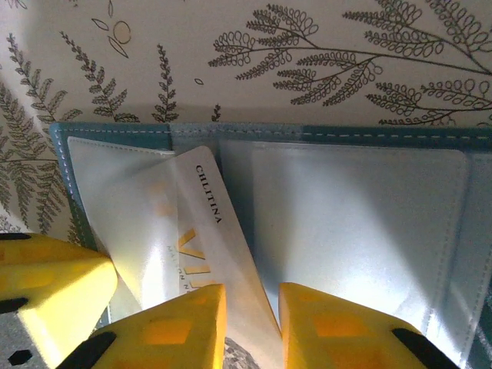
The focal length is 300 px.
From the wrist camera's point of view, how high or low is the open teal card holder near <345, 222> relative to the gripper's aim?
Up: 2.3cm
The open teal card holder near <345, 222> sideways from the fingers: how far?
Right: 2.8cm
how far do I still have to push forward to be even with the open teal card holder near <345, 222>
0.7cm
